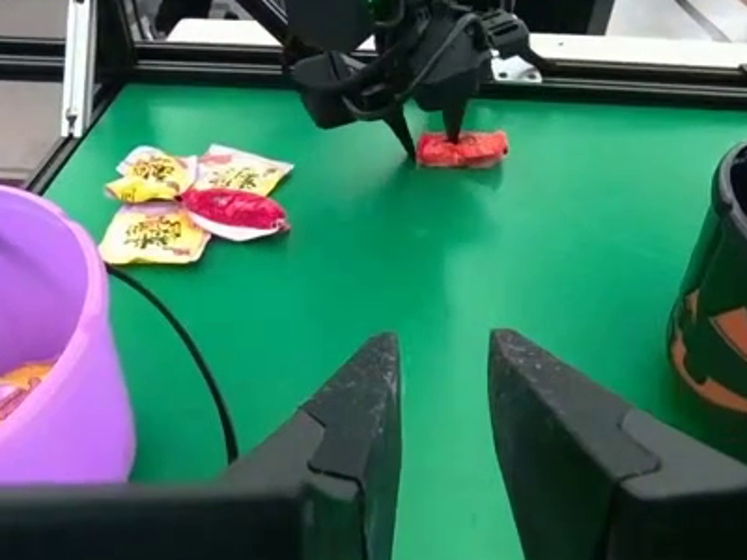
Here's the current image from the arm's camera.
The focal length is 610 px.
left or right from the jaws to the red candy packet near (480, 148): right
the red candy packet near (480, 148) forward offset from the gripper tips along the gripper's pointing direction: 44.1 centimeters
